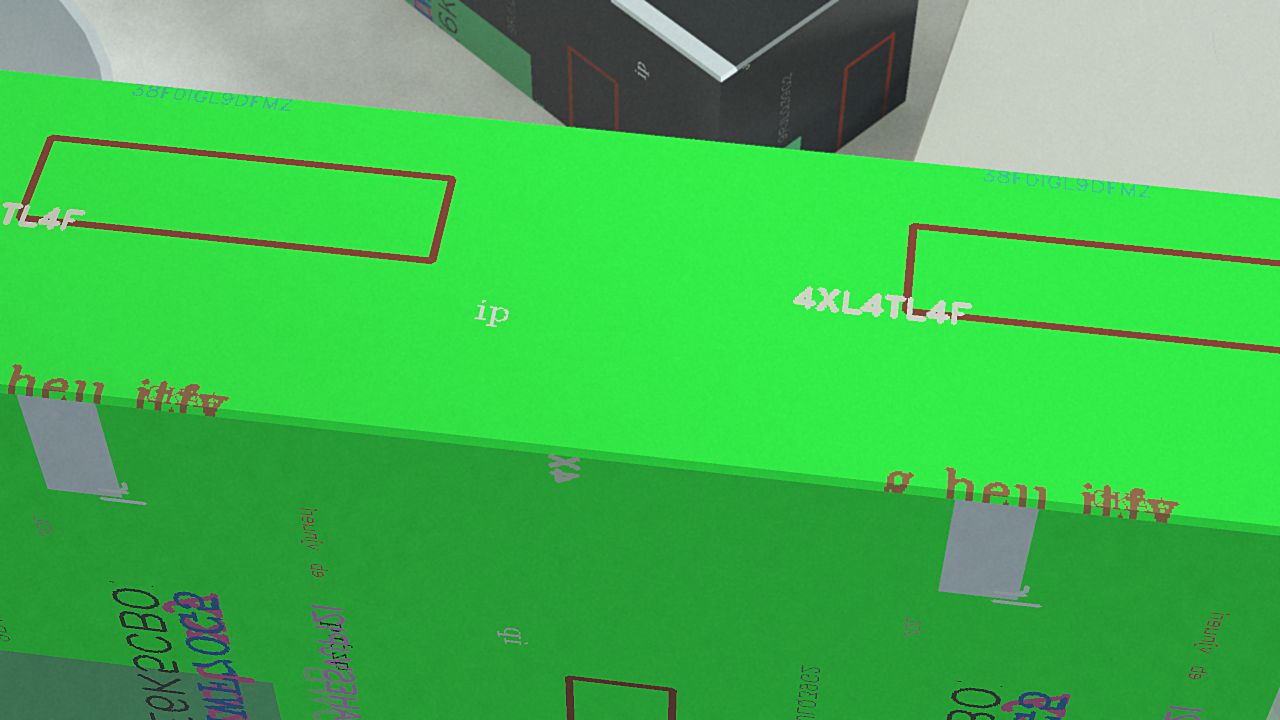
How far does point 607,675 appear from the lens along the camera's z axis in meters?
0.34

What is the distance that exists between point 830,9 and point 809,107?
1.34 inches

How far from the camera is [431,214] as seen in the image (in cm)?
31.8

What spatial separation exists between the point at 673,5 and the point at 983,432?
35.7 cm

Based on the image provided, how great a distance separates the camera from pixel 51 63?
66.6 cm

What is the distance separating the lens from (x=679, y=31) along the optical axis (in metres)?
0.63

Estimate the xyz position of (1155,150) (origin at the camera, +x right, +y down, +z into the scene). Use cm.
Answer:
(14.1, -5.7, 65.7)

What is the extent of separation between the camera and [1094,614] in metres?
0.31

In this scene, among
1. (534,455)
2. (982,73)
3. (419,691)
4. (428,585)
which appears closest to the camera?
(534,455)

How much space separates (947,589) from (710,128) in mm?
343

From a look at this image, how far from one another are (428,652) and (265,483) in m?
0.04

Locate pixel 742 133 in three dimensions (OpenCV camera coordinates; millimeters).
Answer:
(28, -61, 644)

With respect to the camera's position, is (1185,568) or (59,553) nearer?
(1185,568)

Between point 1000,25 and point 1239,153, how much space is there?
79mm

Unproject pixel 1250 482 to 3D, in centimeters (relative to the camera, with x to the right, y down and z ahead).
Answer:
(7.4, 1.5, 29.2)

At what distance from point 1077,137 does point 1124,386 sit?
370 millimetres

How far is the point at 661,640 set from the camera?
0.33 metres

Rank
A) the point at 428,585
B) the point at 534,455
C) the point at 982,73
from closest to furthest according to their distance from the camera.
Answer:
1. the point at 534,455
2. the point at 428,585
3. the point at 982,73

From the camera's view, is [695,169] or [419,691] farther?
[419,691]

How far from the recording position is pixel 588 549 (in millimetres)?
310

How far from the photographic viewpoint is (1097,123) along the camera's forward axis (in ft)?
2.17

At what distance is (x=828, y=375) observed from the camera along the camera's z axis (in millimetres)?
302
